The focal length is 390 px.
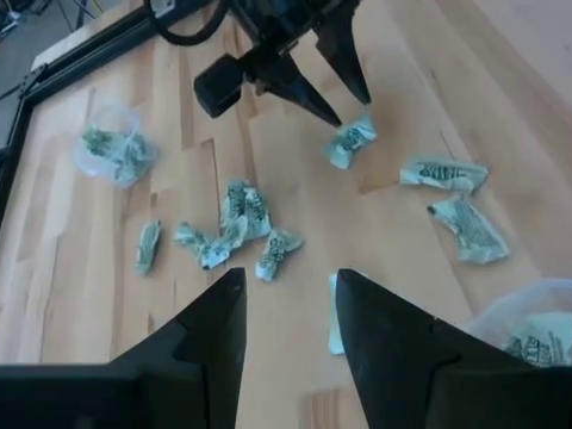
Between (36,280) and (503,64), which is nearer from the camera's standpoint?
(503,64)

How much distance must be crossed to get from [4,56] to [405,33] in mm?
4060

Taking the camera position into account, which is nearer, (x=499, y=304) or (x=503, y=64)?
(x=499, y=304)

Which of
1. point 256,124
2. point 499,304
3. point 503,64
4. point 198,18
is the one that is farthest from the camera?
point 198,18

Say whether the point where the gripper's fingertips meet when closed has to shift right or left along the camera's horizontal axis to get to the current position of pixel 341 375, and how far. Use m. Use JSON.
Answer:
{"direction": "right", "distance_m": 0.036}

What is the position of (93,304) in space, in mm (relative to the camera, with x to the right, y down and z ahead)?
(-201, 94, 387)

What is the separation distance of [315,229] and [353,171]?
2.45 inches

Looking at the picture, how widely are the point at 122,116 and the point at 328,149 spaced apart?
0.328m

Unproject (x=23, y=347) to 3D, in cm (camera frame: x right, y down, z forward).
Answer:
(-28.7, 14.5, 39.6)

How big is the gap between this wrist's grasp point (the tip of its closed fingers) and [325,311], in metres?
0.193

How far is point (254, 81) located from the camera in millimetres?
310

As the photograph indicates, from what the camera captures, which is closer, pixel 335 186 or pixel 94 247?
pixel 335 186

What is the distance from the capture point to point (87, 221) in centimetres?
45.4

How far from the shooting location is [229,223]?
14.14 inches

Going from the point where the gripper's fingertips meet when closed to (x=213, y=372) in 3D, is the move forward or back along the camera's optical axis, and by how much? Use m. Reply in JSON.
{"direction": "back", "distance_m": 0.047}

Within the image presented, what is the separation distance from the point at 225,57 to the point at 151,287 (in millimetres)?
222

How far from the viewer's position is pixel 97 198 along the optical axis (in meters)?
0.468

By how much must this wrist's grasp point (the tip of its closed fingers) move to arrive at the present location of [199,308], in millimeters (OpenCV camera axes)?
(-20, -1, -31)

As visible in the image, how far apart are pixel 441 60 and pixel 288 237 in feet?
0.707

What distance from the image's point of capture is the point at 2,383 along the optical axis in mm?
33

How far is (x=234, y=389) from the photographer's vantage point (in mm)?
83

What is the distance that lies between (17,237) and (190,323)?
1.800 ft

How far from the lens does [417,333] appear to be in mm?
70

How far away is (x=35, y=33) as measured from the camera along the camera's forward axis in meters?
3.200

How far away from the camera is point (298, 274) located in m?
0.316

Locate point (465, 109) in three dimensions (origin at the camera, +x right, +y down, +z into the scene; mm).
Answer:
(147, -87, 330)

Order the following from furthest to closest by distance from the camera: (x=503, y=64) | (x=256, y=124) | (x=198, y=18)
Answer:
(x=198, y=18) → (x=256, y=124) → (x=503, y=64)
